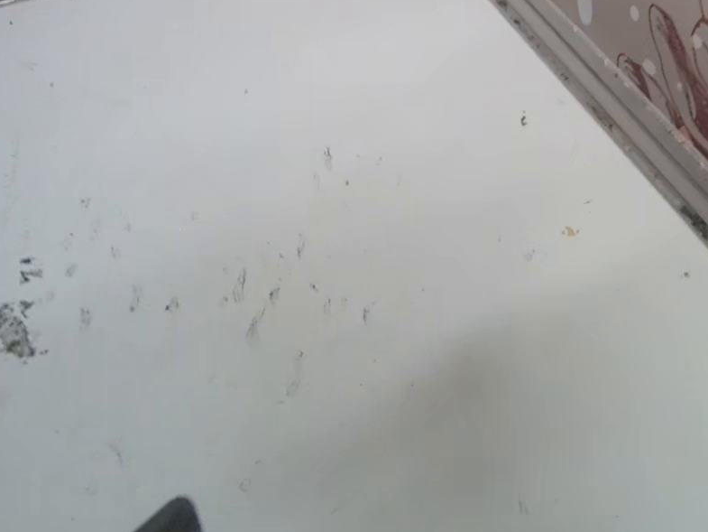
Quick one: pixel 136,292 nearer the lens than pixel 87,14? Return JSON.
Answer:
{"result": true}
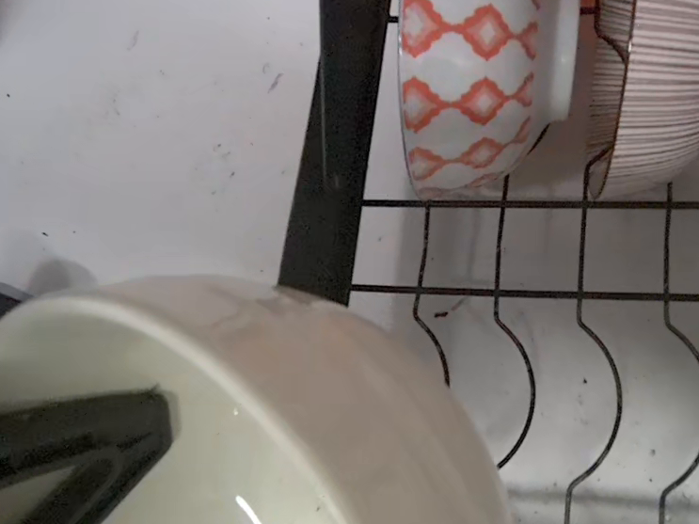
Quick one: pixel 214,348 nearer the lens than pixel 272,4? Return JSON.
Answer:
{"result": true}
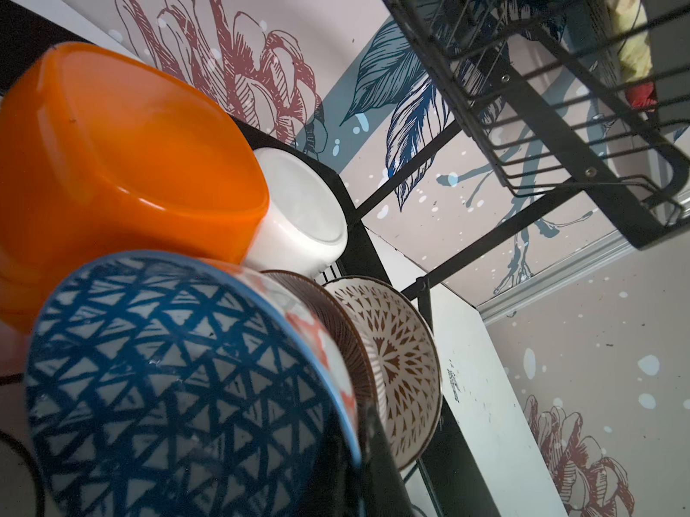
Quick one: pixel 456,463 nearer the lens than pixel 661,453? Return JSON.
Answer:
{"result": true}
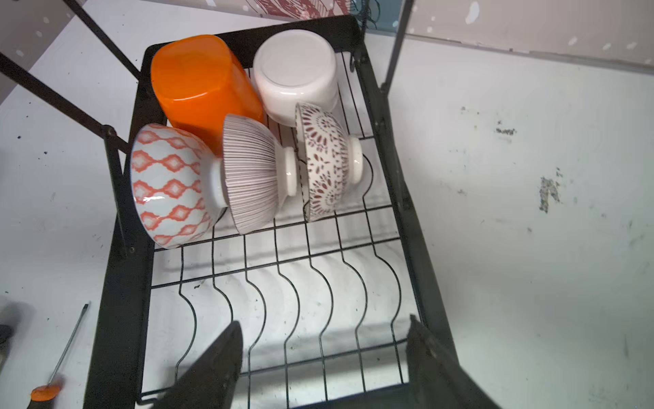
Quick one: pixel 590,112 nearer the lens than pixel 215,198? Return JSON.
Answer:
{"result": false}
